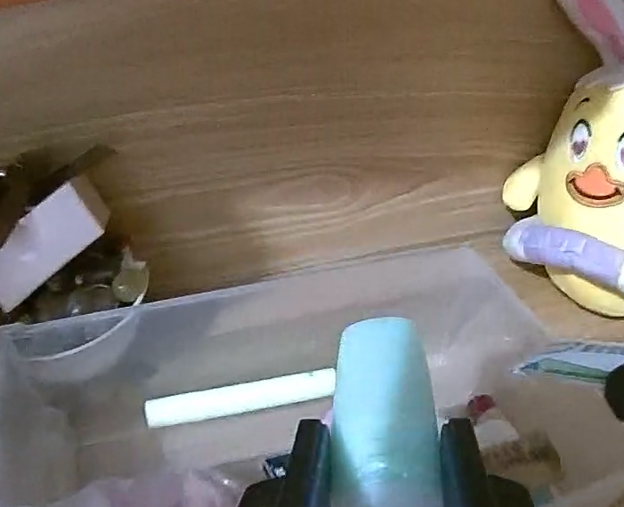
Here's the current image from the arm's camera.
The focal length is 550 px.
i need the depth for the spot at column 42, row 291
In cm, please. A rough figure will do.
~27 centimetres.

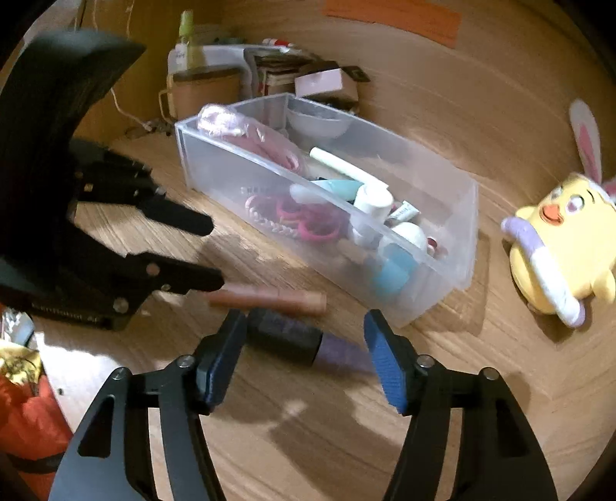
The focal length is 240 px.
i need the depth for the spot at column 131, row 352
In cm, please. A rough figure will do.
~12 centimetres.

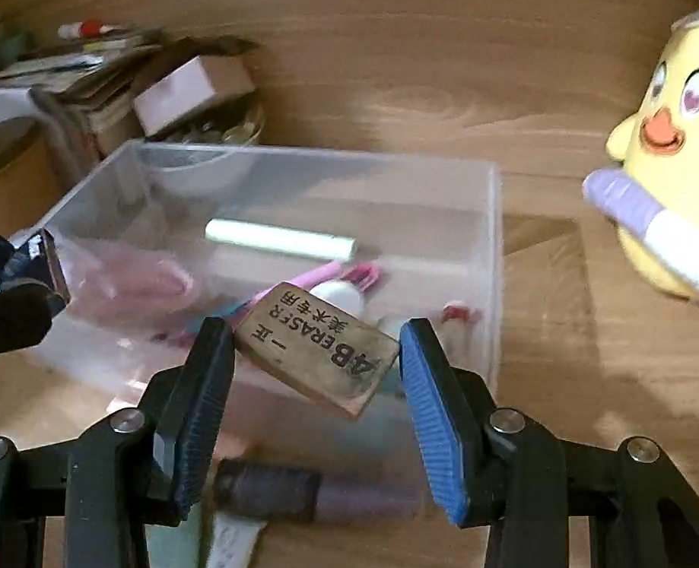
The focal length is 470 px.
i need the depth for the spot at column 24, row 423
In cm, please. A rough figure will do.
~23 centimetres.

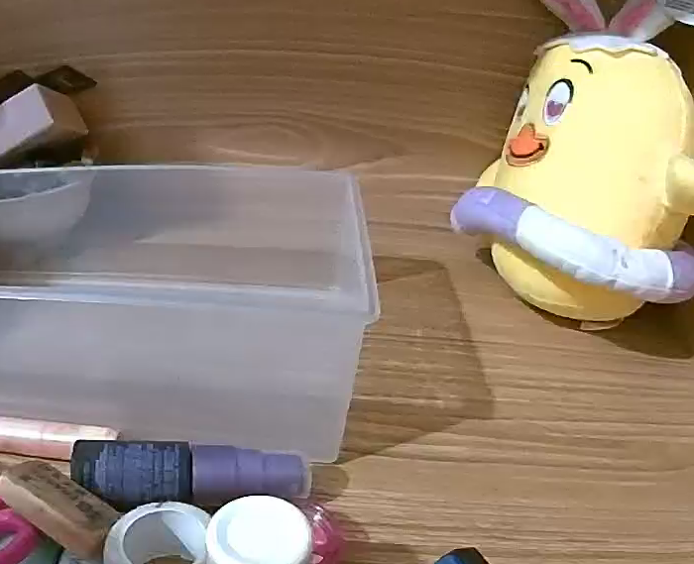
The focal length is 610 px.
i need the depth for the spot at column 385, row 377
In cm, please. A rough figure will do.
~30 centimetres.

